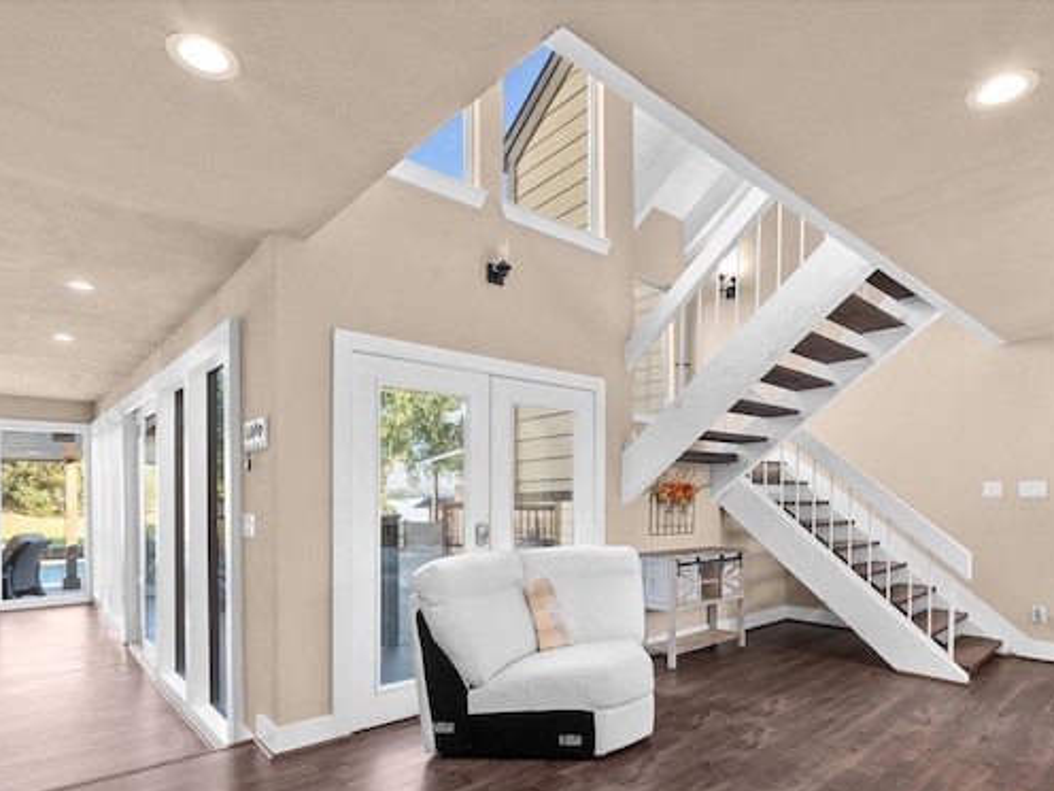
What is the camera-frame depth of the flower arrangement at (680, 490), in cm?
534.0
